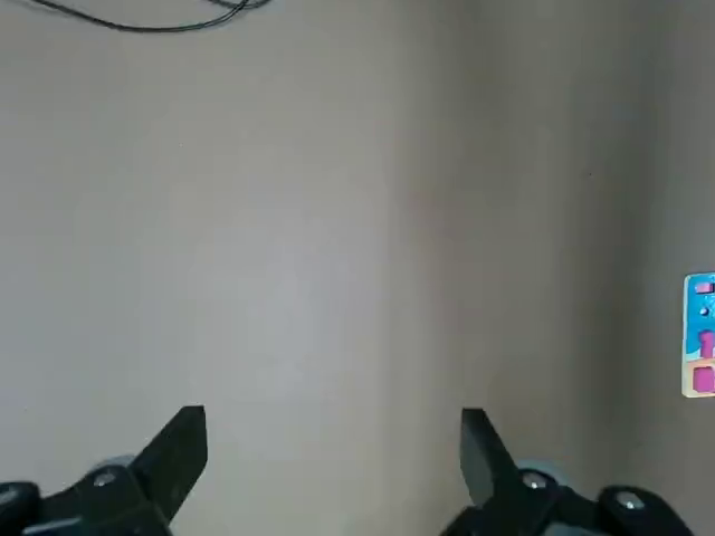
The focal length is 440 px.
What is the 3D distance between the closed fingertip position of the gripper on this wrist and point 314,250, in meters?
0.445

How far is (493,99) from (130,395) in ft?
2.138

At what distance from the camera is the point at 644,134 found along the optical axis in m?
0.554

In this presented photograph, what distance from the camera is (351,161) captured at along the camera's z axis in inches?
22.39

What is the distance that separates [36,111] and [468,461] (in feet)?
2.271

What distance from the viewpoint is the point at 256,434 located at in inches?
25.05

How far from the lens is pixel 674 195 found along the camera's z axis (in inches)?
22.26

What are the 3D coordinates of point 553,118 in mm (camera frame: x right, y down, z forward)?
(249, -200, 554)

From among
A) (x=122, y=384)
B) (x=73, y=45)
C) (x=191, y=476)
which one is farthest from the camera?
(x=122, y=384)

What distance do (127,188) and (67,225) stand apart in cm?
10.2

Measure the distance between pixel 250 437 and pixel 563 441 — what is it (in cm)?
45.7

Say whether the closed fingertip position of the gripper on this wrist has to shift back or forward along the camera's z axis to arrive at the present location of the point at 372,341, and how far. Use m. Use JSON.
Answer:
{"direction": "forward", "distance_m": 0.452}

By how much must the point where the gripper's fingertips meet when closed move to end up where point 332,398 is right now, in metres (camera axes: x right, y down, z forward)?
(-0.031, 0.128, 0.468)

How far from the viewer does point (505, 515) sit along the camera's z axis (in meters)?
0.082

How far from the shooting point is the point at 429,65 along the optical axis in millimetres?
547

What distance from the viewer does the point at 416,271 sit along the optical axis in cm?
59.1

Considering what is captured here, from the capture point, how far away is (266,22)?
54.3cm

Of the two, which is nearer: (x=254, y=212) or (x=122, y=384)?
(x=254, y=212)

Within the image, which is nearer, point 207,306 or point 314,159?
point 314,159

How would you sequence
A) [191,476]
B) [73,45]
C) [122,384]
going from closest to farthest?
[191,476] → [73,45] → [122,384]

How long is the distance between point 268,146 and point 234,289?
200 millimetres

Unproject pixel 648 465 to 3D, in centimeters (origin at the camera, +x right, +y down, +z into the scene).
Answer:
(42.2, 27.9, 62.7)

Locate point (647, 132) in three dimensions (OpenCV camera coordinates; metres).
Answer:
(0.371, -0.183, 0.553)

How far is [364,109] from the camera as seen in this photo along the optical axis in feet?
1.830

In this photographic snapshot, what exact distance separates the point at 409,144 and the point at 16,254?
1.851 ft

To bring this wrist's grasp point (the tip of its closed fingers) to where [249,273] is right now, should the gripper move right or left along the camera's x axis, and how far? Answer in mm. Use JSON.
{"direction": "left", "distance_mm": 143}
